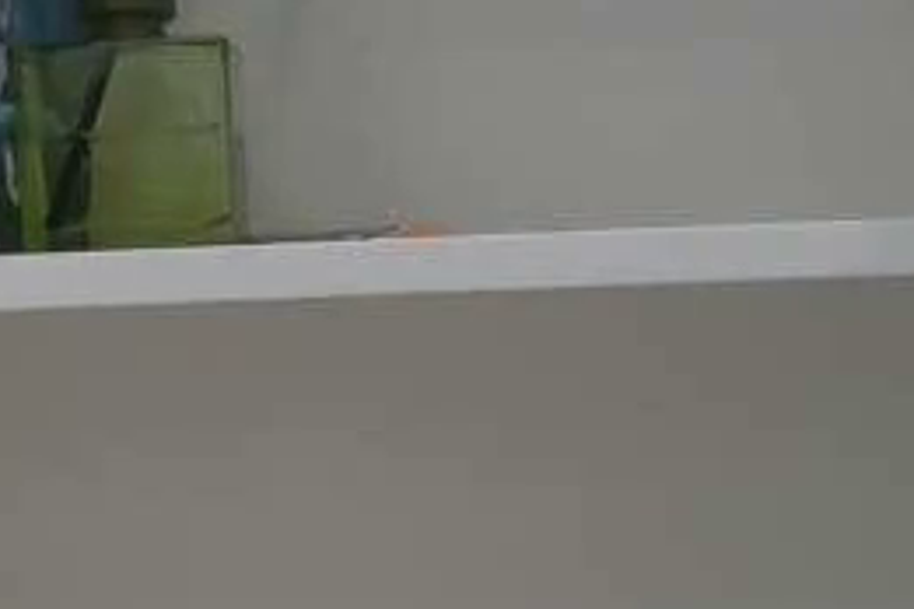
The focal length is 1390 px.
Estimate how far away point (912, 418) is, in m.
0.697
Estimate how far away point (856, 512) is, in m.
0.705
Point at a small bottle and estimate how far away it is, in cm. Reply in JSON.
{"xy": [127, 110], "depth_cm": 56.5}
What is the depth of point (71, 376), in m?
0.706
